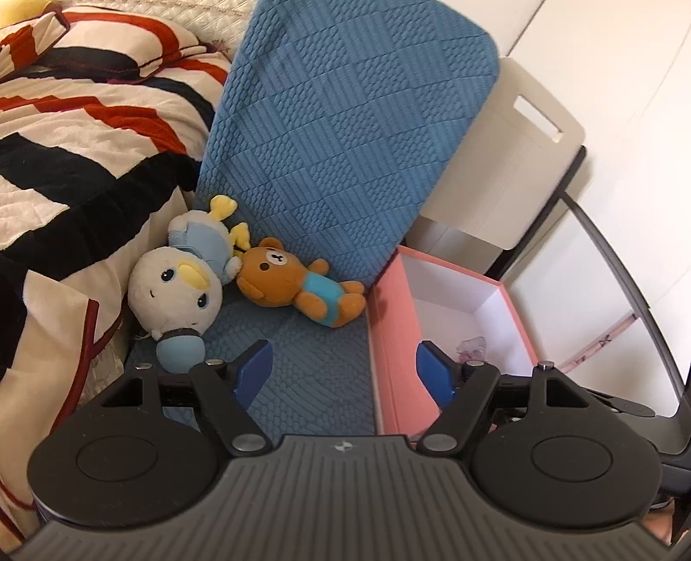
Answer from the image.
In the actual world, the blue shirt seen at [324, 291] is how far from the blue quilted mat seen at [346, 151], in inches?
It comes to 8.9 in.
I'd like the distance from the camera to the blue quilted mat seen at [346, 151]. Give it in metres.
The blue quilted mat seen at [346, 151] sits about 0.473 m away.
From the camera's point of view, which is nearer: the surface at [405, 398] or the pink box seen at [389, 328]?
The nearer one is the surface at [405, 398].
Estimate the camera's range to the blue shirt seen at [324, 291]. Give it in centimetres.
About 53.8 cm.
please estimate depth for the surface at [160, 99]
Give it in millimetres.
The surface at [160, 99] sits about 497 mm away.
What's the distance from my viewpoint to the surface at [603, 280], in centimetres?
Maybe 55.4 cm.
